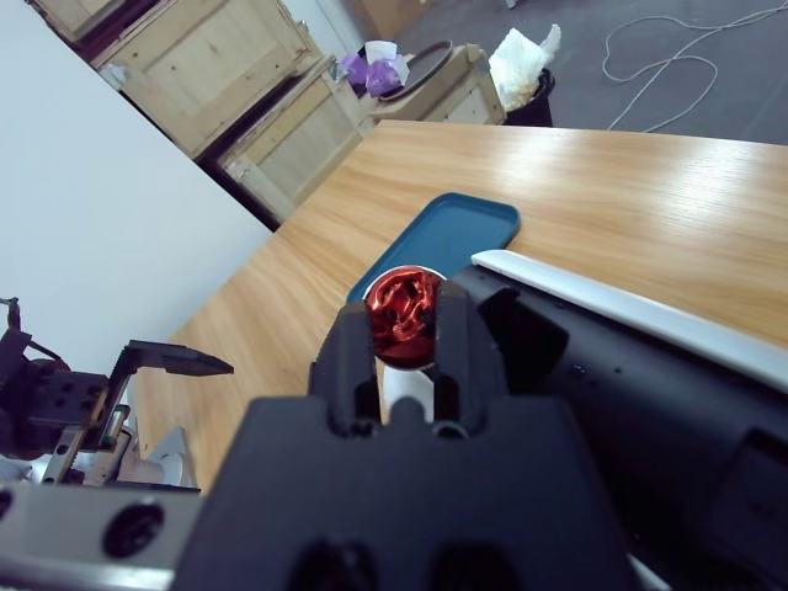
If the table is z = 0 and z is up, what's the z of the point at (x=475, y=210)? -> 0.0 cm
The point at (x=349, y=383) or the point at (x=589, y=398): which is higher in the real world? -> the point at (x=349, y=383)
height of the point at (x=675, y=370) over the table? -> 22.1 cm
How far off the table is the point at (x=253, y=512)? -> 29.1 cm
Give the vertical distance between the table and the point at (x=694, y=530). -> 22.2 cm
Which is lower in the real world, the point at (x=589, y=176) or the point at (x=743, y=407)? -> the point at (x=589, y=176)
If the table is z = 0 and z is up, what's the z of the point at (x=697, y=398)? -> 22.2 cm
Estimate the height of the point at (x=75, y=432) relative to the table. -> 22.3 cm
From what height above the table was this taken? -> 32.6 cm
